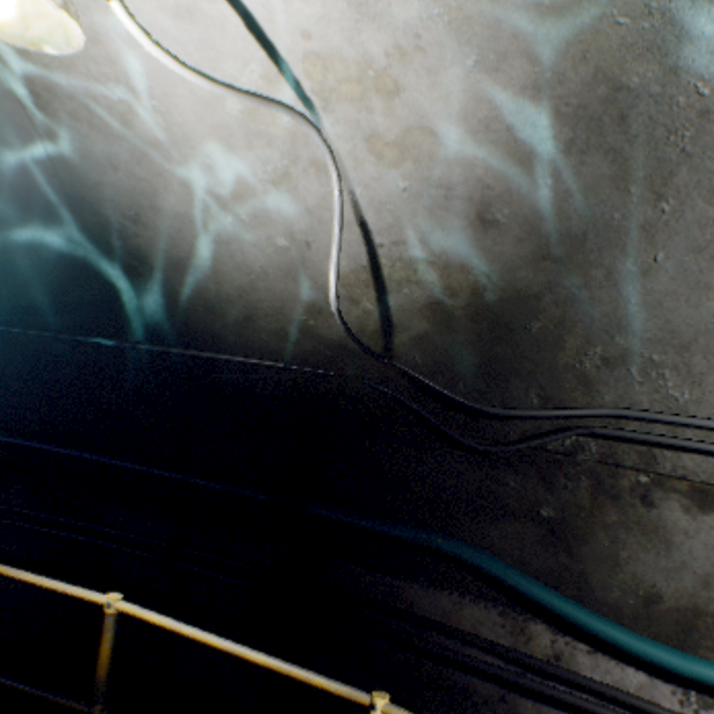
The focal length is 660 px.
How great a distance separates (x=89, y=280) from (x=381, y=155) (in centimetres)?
225

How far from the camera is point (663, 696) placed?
2.84 meters

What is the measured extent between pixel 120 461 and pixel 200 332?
1.03m

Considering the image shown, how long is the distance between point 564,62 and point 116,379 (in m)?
3.35

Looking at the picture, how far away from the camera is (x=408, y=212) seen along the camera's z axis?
130 inches

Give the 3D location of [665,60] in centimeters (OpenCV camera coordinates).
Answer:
(104, -96, 232)

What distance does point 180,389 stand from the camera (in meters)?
4.40

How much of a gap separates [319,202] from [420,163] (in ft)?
2.09

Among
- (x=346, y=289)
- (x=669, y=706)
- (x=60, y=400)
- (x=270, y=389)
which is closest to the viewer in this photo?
(x=669, y=706)

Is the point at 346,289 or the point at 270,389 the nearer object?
the point at 346,289

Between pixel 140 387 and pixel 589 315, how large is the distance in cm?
292

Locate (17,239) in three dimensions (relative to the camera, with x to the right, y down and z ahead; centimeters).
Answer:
(-207, -67, 444)

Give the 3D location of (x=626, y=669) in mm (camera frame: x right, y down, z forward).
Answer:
(1341, 1549, 2966)

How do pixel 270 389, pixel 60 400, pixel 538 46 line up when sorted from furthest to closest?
pixel 60 400 → pixel 270 389 → pixel 538 46

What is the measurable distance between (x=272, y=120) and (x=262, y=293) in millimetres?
991

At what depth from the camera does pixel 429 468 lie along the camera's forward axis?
145 inches

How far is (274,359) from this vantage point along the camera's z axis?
4.11 m

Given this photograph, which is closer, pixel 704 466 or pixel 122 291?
pixel 704 466

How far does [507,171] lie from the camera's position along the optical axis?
2.94 meters

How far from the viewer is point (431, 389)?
11.9 feet

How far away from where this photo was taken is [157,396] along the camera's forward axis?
14.7 feet

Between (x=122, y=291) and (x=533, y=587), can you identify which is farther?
(x=122, y=291)

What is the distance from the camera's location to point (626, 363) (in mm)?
3015
